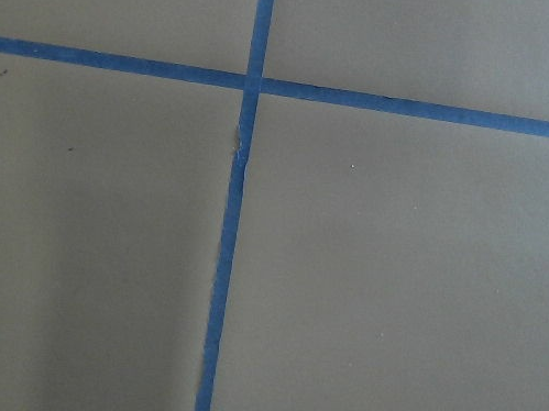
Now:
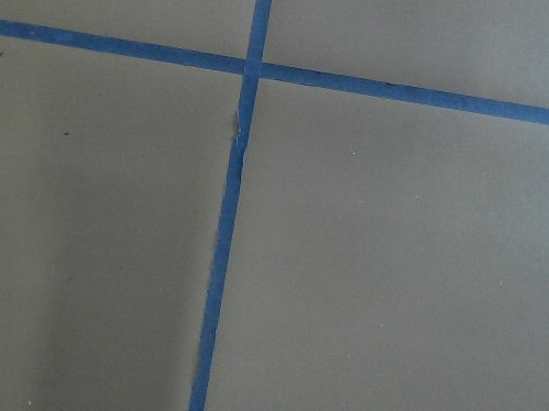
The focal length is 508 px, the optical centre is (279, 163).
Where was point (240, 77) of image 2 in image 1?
[241, 92]
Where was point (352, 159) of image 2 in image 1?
[351, 172]
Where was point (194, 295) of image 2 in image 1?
[197, 306]
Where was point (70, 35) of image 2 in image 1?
[73, 53]
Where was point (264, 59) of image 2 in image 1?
[264, 75]
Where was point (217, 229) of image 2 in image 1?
[219, 241]
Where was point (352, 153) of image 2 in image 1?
[351, 165]
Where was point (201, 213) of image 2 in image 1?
[204, 226]
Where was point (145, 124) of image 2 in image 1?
[148, 139]
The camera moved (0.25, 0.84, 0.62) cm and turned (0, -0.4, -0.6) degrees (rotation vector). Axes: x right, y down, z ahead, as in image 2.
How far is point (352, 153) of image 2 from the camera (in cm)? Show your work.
In image 1: (351, 165)
Lens distortion: small
With the camera's turn undone = (351, 165) rotated by (0, 0.4, 0.6) degrees = (355, 166)
Parallax in y = 166 − 153 = 13 px
Pixels from centre = 166 − 163 = 3 px
Depth = (focal length × move down − pixels from centre × move ahead) / parallax = (508 × 0.84 − 3 × 0.62) / 13 = (426.72 − 1.86) / 13 = 424.86 / 13 = 32.7 cm
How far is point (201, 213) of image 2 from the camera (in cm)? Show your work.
In image 1: (204, 226)
Lens distortion: small
With the camera's turn undone = (204, 226) rotated by (0, 0.4, 0.6) degrees = (207, 225)
Parallax in y = 225 − 213 = 12 px
Pixels from centre = 225 − 163 = 62 px
Depth = (focal length × move down − pixels from centre × move ahead) / parallax = (508 × 0.84 − 62 × 0.62) / 12 = (426.72 − 38.44) / 12 = 388.28 / 12 = 32.4 cm
